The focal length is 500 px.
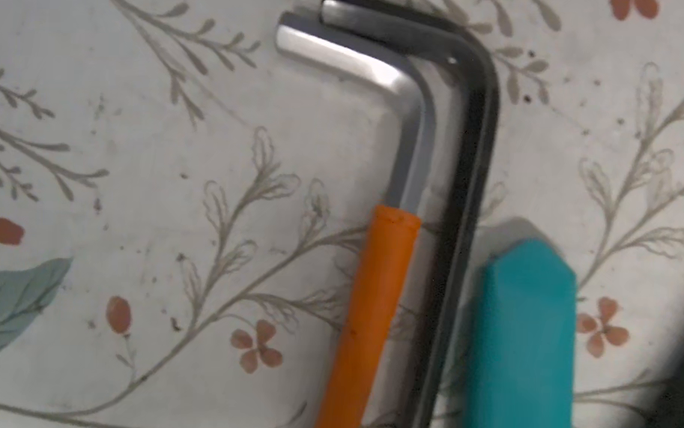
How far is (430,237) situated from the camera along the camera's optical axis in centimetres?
12.4

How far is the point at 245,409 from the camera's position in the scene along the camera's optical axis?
0.397 feet

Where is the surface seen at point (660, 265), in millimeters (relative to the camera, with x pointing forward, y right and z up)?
(125, 82, -13)

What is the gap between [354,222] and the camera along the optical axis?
4.90 inches

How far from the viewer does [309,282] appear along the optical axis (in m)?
0.12

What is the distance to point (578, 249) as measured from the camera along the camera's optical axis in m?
0.12

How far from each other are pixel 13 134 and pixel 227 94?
0.05 meters

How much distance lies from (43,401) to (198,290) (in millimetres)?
45

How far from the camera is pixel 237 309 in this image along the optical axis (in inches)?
4.82

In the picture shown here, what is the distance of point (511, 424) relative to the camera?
111 mm

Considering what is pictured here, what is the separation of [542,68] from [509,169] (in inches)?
0.95

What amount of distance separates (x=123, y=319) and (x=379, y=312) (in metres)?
0.06

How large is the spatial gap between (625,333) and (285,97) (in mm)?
102

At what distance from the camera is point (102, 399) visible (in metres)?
0.12

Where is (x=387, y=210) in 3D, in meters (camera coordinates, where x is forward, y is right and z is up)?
(0.115, 0.011, 0.000)

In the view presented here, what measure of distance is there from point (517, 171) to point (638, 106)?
3.4 cm

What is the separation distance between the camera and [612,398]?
0.12m

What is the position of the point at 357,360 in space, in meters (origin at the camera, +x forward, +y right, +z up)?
(0.112, 0.004, -0.032)
